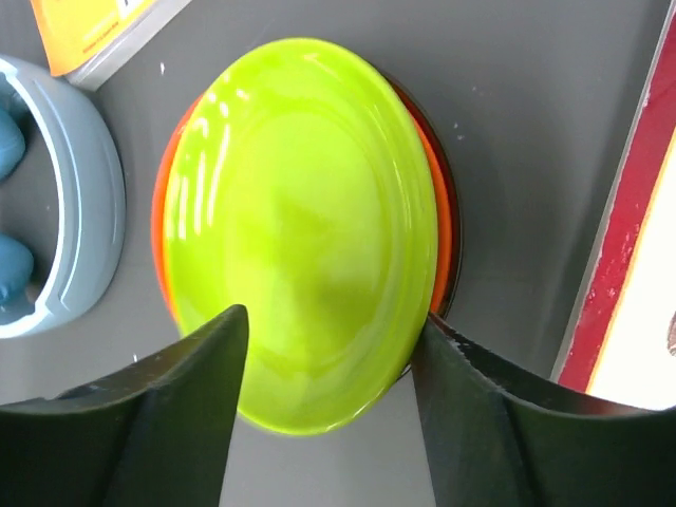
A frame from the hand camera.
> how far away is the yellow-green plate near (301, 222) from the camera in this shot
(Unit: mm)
165 millimetres.
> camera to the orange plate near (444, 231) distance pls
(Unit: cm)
14.0 centimetres.
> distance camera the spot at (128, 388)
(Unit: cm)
7.6 centimetres.
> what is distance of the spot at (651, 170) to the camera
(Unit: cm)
12.1 centimetres.
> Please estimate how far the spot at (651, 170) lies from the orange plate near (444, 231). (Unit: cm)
6.2 centimetres.
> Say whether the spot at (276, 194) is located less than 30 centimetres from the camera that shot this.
Yes.
